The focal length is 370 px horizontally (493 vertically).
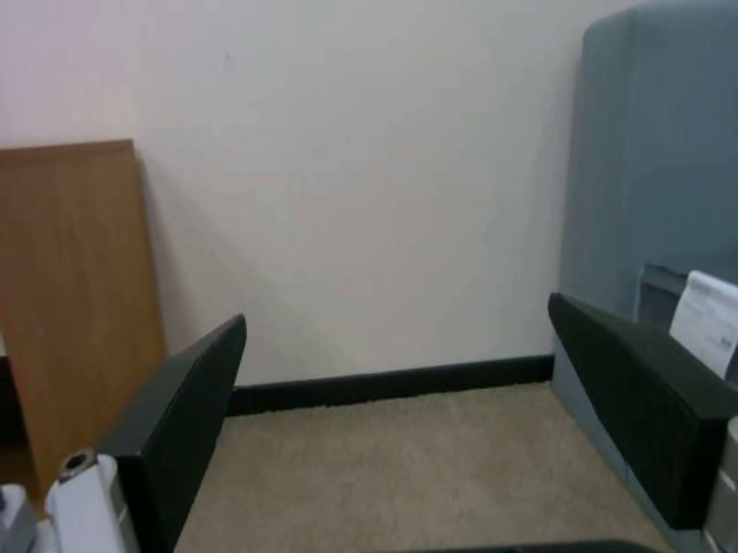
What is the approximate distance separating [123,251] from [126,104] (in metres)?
0.195

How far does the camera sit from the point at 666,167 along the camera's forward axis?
563mm

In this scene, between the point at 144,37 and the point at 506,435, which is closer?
the point at 144,37

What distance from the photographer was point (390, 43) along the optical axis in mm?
656

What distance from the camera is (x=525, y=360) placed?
82.6cm

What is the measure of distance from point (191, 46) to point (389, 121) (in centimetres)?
35.0

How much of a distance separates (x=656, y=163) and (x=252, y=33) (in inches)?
26.00

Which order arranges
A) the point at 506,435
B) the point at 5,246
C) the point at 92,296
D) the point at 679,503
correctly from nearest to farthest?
the point at 679,503
the point at 5,246
the point at 92,296
the point at 506,435

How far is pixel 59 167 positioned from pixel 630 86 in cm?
78.2

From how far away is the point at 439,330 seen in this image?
0.790 m

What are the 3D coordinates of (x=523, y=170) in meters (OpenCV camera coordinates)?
(0.298, -0.156, 0.731)

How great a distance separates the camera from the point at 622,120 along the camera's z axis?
0.566 m

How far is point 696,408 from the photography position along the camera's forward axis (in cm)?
7.3

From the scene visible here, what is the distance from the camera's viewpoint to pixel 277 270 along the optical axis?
72.5cm

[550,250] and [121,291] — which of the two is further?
[550,250]

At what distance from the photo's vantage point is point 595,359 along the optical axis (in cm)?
10.1

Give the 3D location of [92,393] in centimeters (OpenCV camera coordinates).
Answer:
(-38.2, 12.0, 50.6)

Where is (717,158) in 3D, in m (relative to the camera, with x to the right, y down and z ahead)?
(0.524, -0.135, 0.564)

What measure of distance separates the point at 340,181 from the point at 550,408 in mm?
556

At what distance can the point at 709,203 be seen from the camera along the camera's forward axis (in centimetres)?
57.2

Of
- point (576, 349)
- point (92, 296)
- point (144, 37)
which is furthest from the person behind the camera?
point (144, 37)

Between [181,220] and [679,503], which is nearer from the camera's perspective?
[679,503]

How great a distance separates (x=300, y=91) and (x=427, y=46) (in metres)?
0.232
